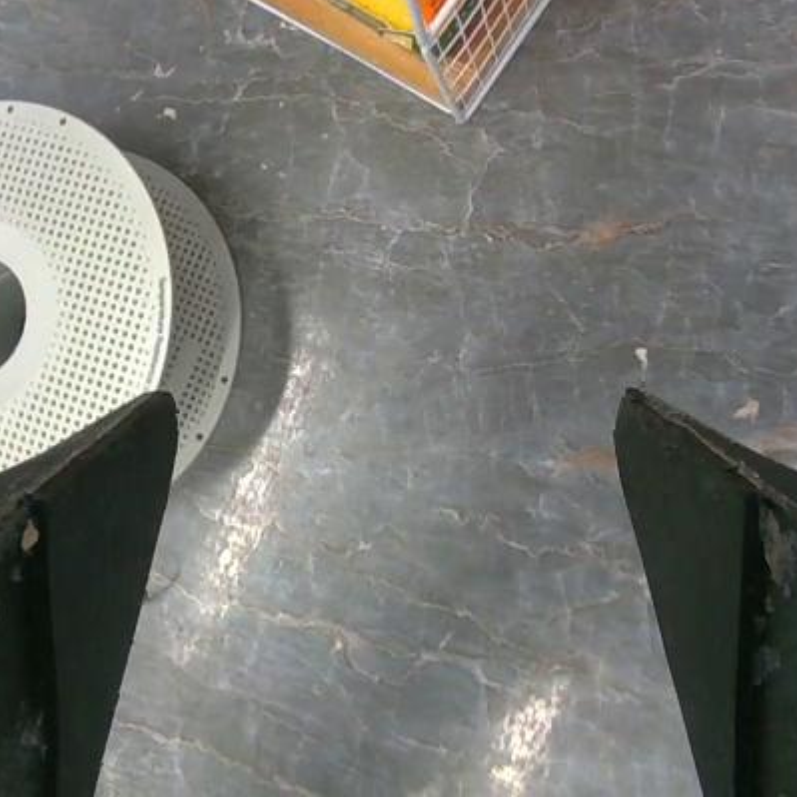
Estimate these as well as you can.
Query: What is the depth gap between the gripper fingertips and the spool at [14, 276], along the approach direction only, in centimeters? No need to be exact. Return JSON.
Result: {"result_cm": 17}
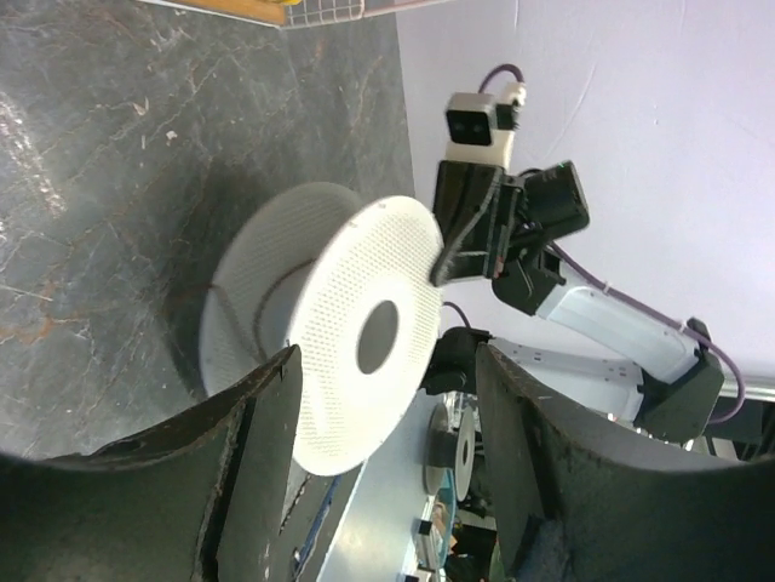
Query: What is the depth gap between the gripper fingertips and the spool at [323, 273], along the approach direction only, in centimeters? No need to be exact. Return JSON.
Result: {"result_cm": 9}
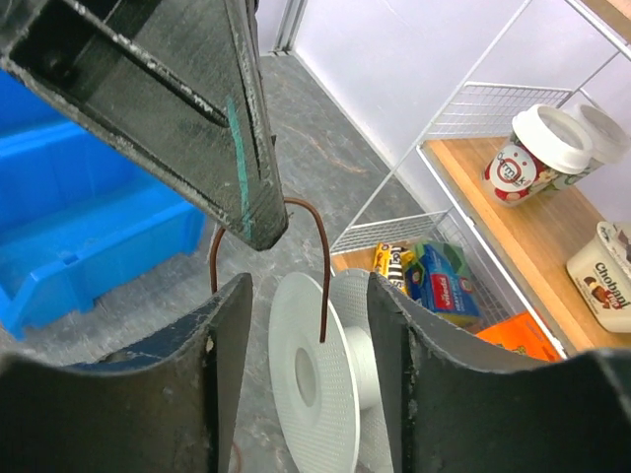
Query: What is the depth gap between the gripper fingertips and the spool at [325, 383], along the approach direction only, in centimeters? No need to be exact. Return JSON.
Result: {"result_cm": 3}
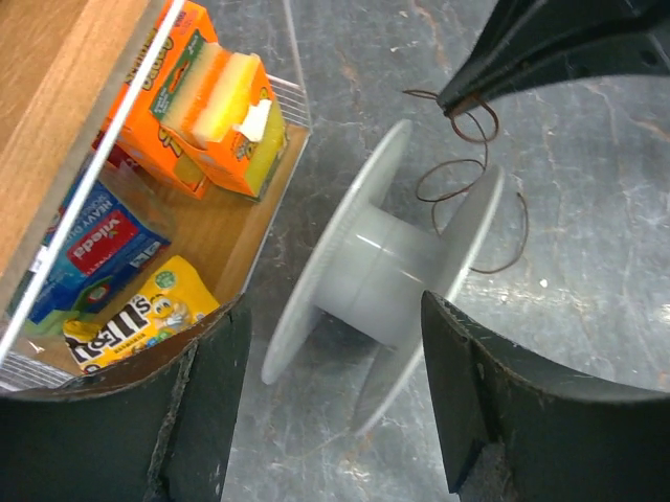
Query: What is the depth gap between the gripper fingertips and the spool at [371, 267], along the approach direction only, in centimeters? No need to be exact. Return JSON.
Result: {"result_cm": 7}
